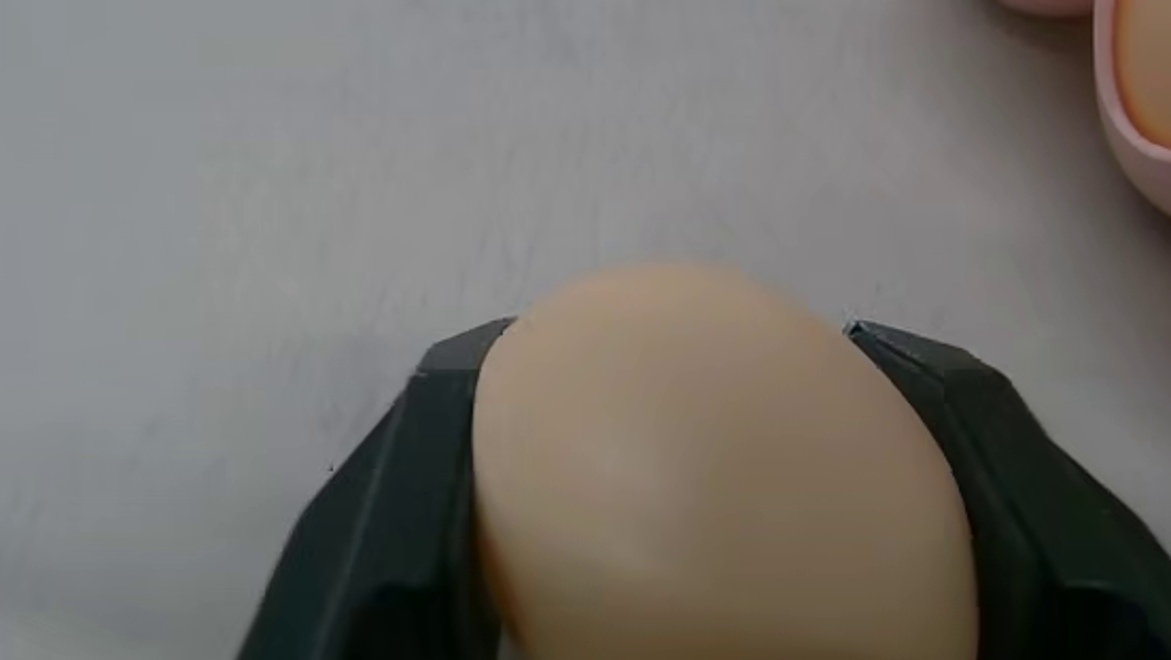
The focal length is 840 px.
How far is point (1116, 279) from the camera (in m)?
0.105
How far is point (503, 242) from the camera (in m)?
0.110
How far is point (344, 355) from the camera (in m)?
0.102
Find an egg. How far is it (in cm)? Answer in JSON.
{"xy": [724, 533], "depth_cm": 6.2}
